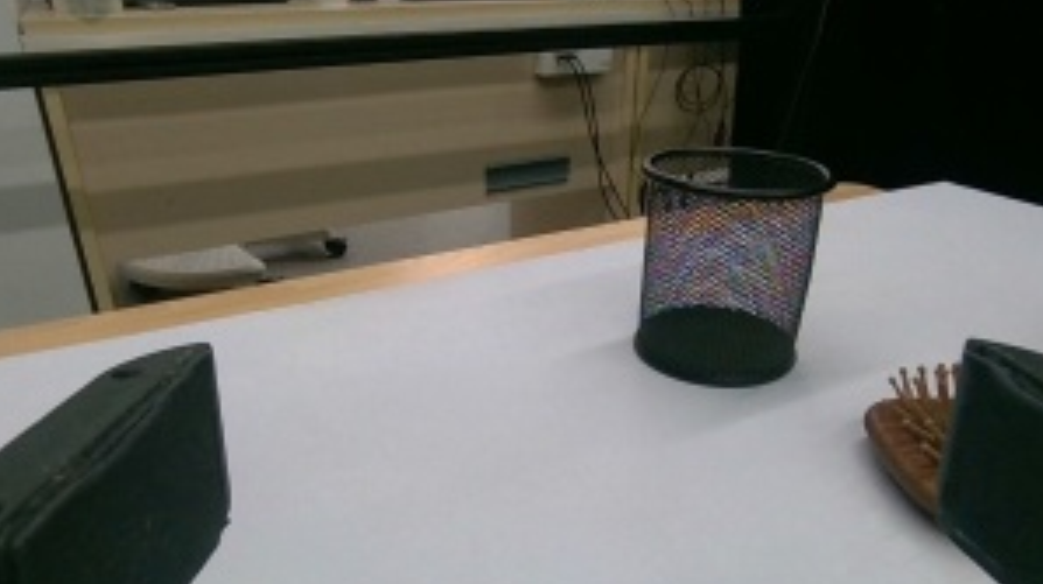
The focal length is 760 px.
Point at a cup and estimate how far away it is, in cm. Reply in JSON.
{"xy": [729, 194], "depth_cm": 32.7}
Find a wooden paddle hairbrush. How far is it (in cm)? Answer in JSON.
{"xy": [908, 421], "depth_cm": 30.6}
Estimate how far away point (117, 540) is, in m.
0.068
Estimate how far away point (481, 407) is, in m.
0.358
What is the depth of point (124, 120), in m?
1.305
